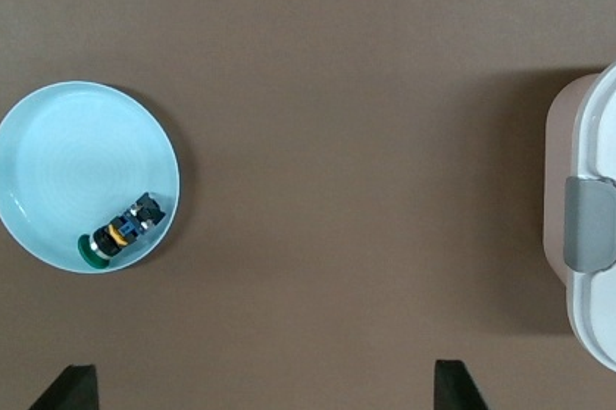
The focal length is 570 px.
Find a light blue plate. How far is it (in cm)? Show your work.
Position in the image: (77, 150)
Edge pixels: (13, 108), (154, 248)
Apparent size = √((154 − 13)² + (248 − 108)²) = 199 px
Actual size ≈ 18.4 cm
Distance from the camera = focal length × actual size / apparent size = 570 × 18.4 / 199 = 52.7 cm
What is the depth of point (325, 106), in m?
0.53
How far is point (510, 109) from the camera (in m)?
0.52
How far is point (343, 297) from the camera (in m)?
0.56
